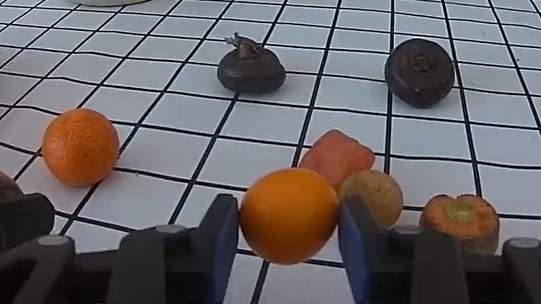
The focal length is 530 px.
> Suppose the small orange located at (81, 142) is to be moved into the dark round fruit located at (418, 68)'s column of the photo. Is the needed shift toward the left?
No.
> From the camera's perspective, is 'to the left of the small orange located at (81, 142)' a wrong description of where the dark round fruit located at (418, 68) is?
Yes.
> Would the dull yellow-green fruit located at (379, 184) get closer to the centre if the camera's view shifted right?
Yes.
